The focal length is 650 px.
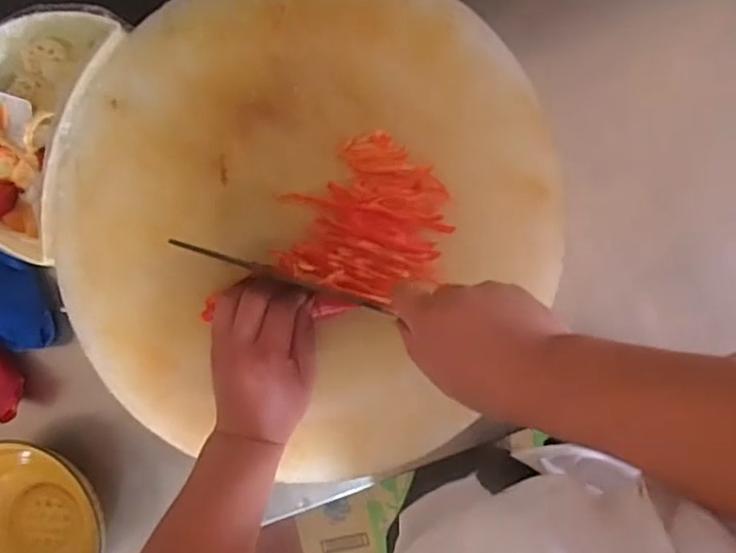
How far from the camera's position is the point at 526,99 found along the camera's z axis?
57.0 cm

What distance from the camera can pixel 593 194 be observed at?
2.086 ft

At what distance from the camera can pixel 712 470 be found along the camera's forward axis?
326mm

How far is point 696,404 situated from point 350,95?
0.38m

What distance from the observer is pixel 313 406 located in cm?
58.3

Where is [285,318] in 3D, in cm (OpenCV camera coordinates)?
(-6.9, 3.5, 53.2)

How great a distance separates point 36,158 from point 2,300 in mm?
150

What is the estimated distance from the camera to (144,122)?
612mm

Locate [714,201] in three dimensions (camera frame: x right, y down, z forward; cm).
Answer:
(31.0, -6.7, 60.3)

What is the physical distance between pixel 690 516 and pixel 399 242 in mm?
307

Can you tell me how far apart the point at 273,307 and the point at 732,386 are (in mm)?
327

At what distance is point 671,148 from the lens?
0.62 m

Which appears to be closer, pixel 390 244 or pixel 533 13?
pixel 390 244

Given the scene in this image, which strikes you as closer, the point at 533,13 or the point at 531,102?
the point at 531,102

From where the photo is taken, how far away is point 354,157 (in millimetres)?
580

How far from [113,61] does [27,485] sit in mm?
439

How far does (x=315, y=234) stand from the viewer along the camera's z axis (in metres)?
0.58

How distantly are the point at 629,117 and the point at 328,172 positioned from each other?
29.0 centimetres

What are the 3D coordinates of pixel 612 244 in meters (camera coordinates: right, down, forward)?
(0.229, -0.030, 0.629)

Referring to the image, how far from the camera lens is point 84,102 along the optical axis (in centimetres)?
61.0

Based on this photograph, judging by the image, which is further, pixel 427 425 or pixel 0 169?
pixel 0 169

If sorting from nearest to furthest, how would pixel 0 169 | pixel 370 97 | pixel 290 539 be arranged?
pixel 370 97
pixel 0 169
pixel 290 539

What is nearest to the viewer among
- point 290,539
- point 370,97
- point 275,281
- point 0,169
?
point 275,281
